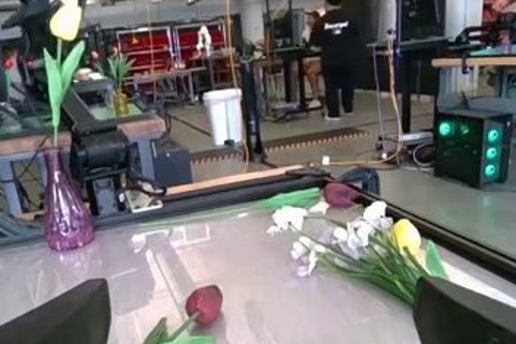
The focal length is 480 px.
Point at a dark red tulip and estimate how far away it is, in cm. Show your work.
Pixel: (201, 306)
Opposite edges: (193, 291), (219, 317)
Apparent size = sqrt((219 - 193)^2 + (317 - 291)^2) = 37 px
Actual size: about 3.5 cm
Distance = focal length * actual size / apparent size = 480 * 3.5 / 37 = 45.4 cm
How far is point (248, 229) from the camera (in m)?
0.687
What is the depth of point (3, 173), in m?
2.094
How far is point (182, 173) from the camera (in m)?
2.859
